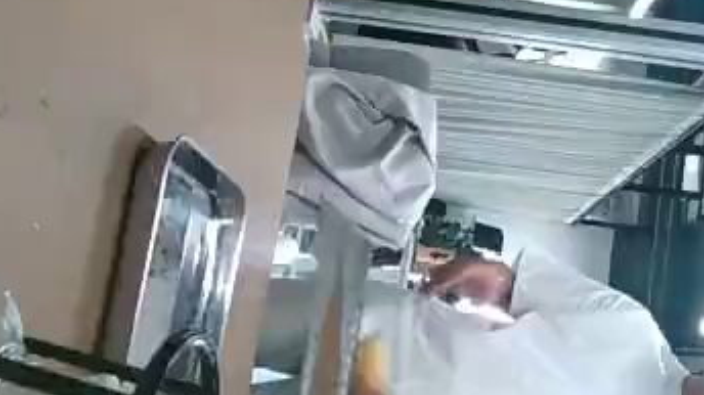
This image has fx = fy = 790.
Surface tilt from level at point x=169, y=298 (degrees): 2°
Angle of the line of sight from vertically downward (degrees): 82°
